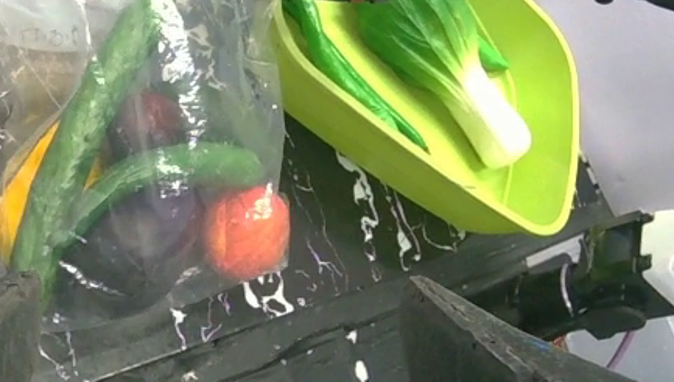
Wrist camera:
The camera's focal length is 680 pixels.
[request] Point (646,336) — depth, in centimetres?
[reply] The depth is 83 centimetres.
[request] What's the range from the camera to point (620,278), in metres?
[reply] 0.58 metres, roughly.
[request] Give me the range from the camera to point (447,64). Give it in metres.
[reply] 0.66 metres, roughly.
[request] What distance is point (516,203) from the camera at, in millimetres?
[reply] Point (516,203) sits about 704 millimetres away.
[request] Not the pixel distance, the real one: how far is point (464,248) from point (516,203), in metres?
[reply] About 0.07 metres, straight-line.
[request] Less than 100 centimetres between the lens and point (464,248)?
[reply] yes
